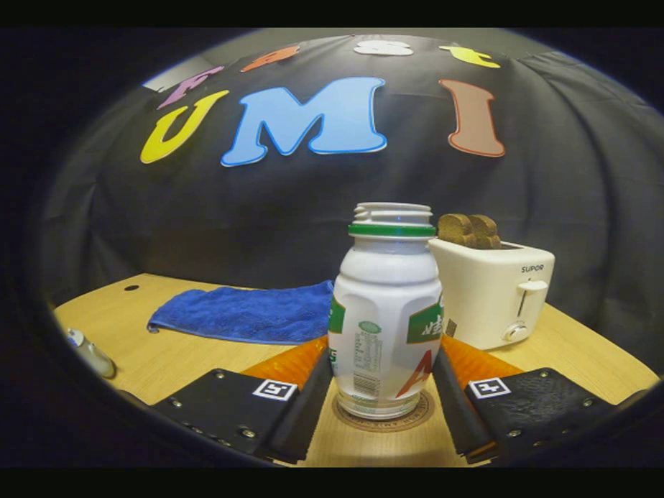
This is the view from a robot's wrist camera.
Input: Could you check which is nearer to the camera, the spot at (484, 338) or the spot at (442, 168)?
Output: the spot at (484, 338)
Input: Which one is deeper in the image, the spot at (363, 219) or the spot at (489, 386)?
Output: the spot at (363, 219)
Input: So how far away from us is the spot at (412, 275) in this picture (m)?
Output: about 0.087 metres
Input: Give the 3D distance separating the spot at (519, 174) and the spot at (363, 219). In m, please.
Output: about 0.495 metres
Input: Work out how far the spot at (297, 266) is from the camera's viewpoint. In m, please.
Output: about 0.461 metres
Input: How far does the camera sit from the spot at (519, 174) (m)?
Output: about 0.316 metres
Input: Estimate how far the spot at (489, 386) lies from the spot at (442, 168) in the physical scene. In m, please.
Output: about 0.423 metres
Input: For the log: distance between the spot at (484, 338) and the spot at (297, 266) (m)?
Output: about 0.379 metres
